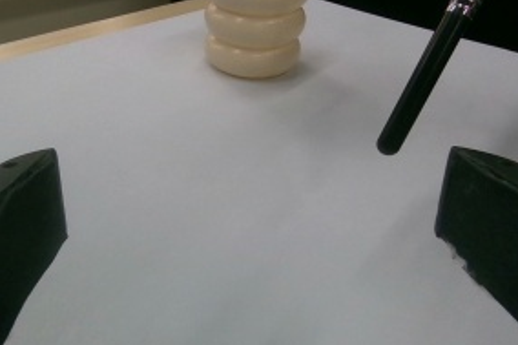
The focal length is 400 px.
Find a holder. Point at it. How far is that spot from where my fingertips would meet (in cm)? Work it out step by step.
Where the fingertips would meet: pixel (243, 163), depth ≈ 11.4 cm
Holder: pixel (256, 19), depth ≈ 36.7 cm
Ahead = object depth − fingertip depth = 36.7 − 11.4 = 25.3 cm
Right of the fingertips ≈ 3.3 cm
Down from the fingertips ≈ -11.7 cm
Total distance = √(ahead² + right² + down²) = √(25.3² + 3.3² + (-11.7)²) = 28.1 cm
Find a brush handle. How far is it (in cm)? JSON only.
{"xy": [431, 55], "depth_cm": 18.6}
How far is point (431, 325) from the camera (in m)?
0.194
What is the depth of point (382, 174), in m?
0.288
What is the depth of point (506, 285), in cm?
7.3
